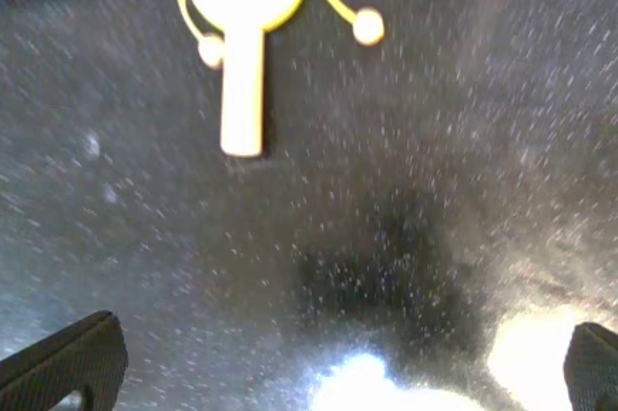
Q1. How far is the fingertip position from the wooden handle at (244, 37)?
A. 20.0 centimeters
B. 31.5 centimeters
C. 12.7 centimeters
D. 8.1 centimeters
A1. C. 12.7 centimeters

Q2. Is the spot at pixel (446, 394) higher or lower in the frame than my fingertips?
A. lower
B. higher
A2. A. lower

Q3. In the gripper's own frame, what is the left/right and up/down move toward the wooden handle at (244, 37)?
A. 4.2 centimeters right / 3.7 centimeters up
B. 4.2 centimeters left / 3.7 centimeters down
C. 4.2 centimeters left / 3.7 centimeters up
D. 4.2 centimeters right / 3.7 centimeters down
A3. C. 4.2 centimeters left / 3.7 centimeters up

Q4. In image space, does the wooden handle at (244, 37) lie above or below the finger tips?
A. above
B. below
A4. A. above

